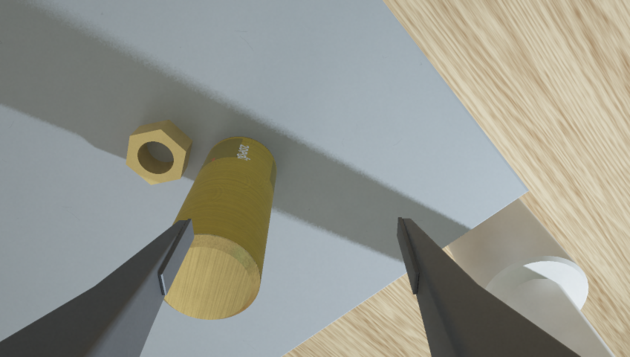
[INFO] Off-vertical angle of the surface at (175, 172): 90 degrees
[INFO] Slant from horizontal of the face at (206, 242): 45 degrees
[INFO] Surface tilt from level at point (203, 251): 0 degrees
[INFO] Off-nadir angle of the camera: 27 degrees
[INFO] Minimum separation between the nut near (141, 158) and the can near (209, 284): 1.3 centimetres
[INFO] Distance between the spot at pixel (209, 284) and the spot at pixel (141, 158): 13.9 centimetres
